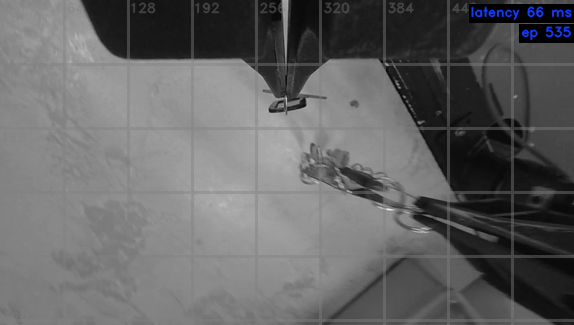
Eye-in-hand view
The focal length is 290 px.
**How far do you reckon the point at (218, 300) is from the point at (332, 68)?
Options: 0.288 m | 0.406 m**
0.406 m

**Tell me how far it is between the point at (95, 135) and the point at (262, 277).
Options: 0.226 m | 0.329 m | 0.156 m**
0.329 m

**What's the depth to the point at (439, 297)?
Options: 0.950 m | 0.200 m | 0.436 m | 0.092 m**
0.436 m

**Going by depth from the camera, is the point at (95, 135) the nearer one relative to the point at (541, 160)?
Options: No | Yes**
Yes

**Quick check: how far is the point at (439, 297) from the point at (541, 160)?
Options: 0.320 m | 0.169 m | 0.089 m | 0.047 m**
0.320 m

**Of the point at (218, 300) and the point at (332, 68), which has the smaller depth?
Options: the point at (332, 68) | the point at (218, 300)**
the point at (332, 68)

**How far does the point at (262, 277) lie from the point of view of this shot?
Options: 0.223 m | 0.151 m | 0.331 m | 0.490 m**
0.490 m

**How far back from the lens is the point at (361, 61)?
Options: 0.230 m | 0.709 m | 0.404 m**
0.404 m

